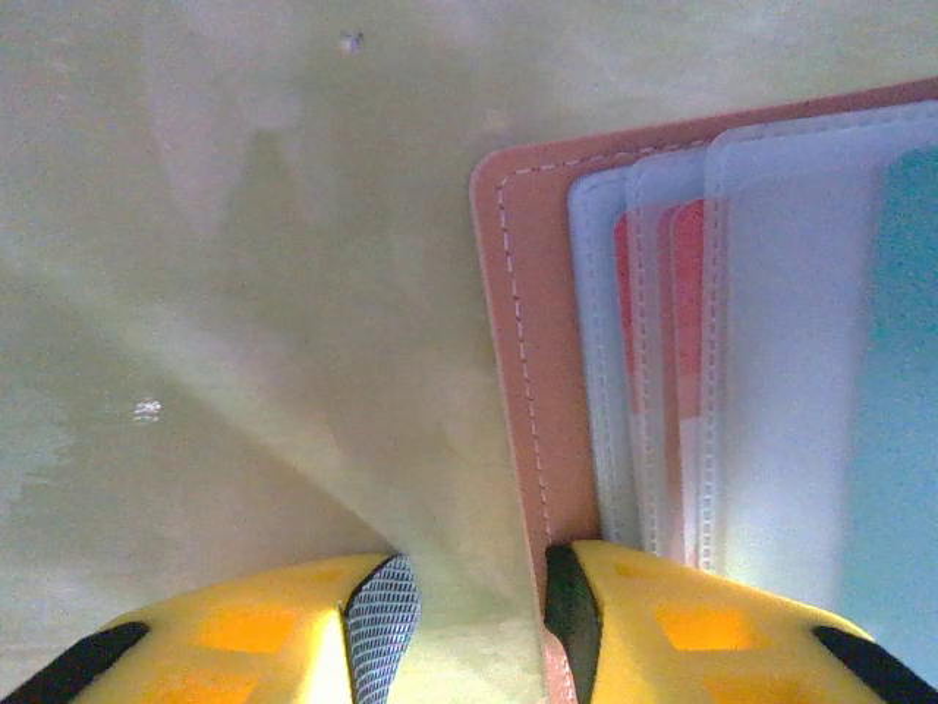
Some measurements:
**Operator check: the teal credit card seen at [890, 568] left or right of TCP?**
Right.

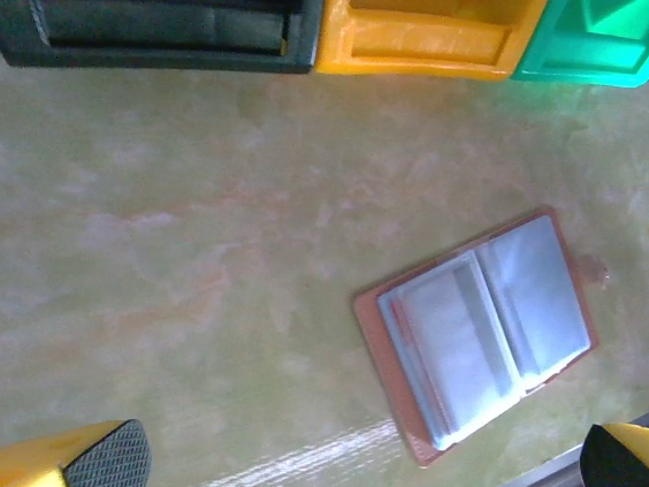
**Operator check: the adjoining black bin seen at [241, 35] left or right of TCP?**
Left.

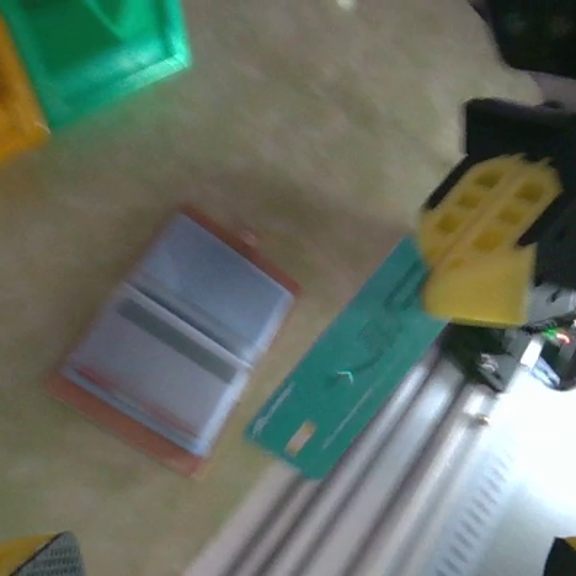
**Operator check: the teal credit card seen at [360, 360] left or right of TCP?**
Right.

